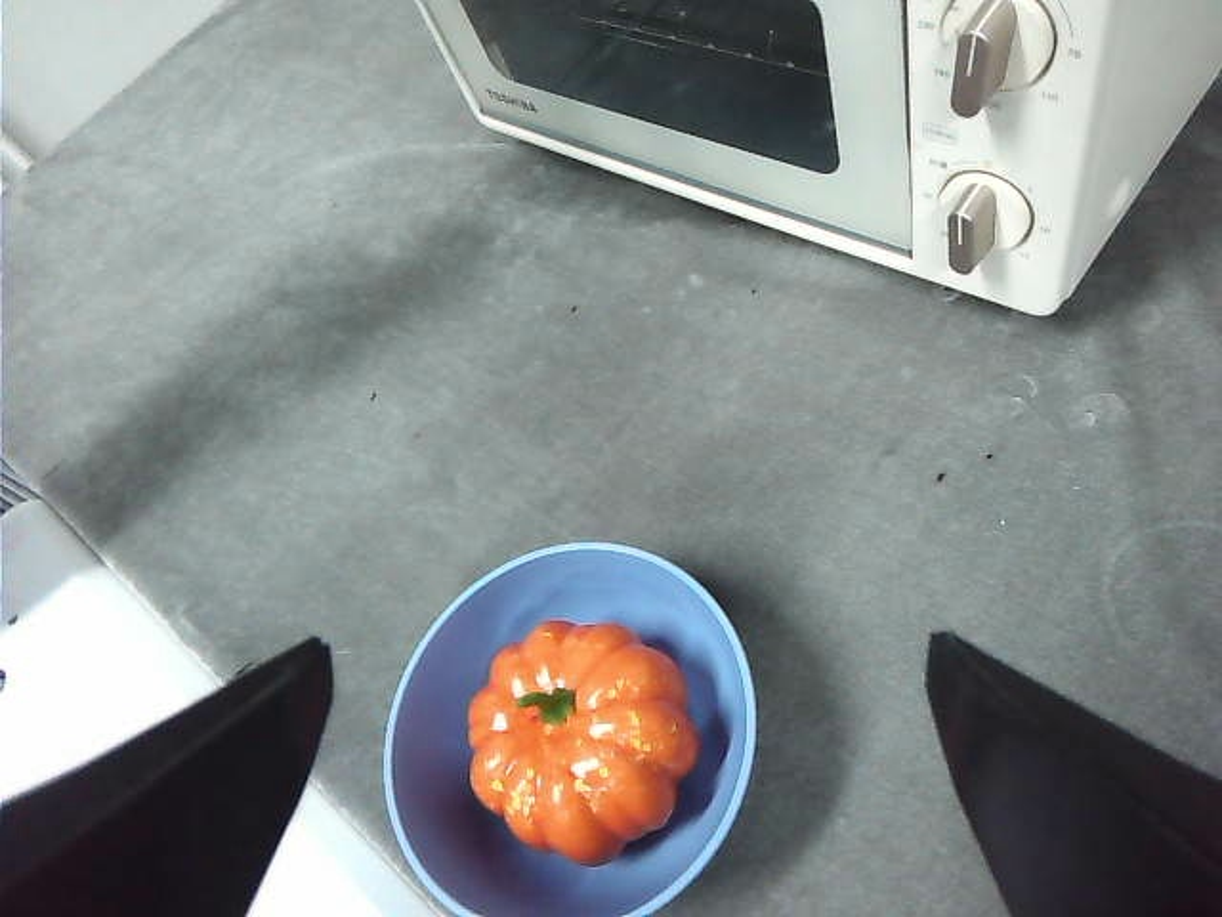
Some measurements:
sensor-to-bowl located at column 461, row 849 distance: 0.306m
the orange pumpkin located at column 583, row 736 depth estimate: 0.292m
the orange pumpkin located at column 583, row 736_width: 0.076m
